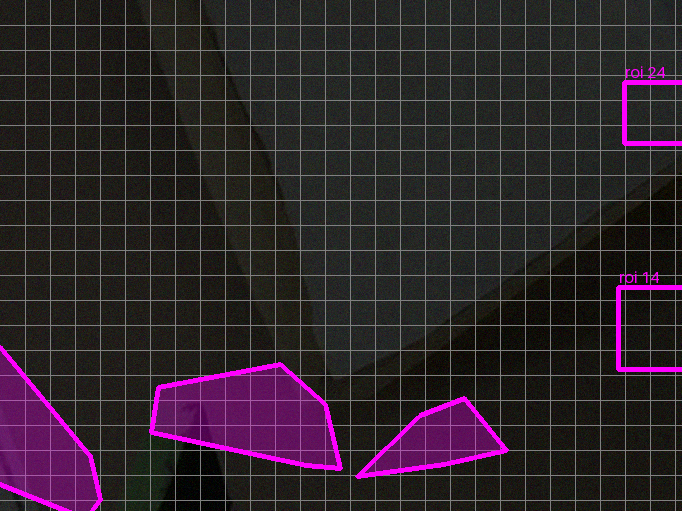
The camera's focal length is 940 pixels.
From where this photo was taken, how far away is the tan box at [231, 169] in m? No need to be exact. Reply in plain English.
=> The tan box at [231, 169] sits about 0.48 m away.
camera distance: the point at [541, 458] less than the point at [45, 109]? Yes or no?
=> Yes.
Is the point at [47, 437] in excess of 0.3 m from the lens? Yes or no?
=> Yes.
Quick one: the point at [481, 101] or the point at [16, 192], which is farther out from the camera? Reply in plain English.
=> I think the point at [16, 192].
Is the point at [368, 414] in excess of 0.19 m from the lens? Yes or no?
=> Yes.
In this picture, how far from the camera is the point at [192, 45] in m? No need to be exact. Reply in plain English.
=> 0.53 m, roughly.
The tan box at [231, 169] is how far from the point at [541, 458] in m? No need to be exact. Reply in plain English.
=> About 0.21 m.
